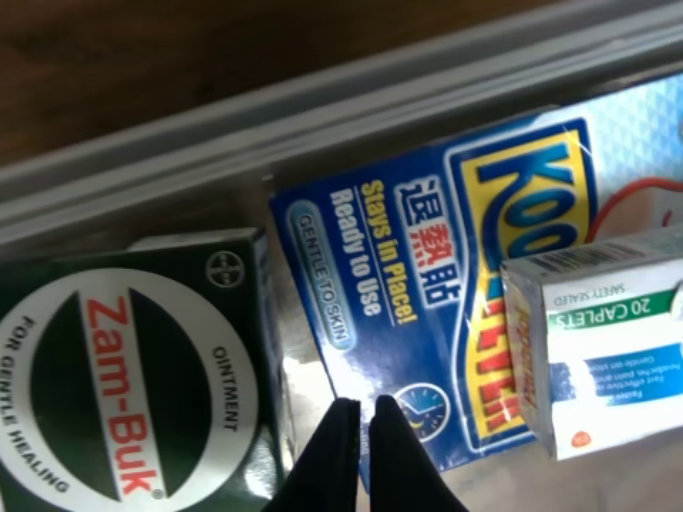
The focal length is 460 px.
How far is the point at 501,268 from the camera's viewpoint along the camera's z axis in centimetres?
12.4

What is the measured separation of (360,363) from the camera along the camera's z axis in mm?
132

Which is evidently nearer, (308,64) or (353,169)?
(353,169)

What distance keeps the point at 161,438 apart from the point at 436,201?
86 millimetres

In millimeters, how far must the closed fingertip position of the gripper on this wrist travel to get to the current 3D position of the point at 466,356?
53

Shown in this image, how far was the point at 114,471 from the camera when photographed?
0.097m

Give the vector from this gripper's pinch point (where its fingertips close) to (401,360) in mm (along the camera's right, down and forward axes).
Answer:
(16, -4, 37)

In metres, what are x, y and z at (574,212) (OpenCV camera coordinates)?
(0.065, -0.012, 0.126)

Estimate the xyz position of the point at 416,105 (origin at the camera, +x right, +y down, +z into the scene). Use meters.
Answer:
(0.025, -0.049, 0.151)

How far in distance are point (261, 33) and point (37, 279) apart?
0.097 m

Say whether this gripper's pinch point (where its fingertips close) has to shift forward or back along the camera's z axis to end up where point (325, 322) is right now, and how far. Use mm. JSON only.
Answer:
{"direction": "forward", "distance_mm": 33}

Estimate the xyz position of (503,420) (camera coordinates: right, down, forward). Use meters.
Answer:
(0.050, 0.051, 0.142)

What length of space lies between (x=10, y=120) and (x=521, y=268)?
0.157 m

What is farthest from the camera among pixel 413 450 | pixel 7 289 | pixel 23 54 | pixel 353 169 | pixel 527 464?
pixel 527 464

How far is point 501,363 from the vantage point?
13.6cm

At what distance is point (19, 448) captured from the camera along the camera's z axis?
9.6 centimetres

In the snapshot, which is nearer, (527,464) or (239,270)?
(239,270)

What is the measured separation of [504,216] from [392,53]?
0.065 m

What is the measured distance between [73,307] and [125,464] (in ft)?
0.113

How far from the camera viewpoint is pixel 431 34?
0.483 feet

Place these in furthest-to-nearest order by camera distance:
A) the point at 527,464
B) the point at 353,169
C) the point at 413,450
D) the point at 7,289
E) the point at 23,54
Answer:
1. the point at 527,464
2. the point at 23,54
3. the point at 353,169
4. the point at 7,289
5. the point at 413,450

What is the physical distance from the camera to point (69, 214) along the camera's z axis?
15.1 centimetres

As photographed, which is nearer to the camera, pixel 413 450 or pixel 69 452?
pixel 413 450

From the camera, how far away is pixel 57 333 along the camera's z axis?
9.2 centimetres

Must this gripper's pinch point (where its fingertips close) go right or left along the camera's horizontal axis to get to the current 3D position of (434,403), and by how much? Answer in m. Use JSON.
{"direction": "right", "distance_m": 0.026}

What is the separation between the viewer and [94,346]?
93mm

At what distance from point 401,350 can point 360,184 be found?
1.91 inches
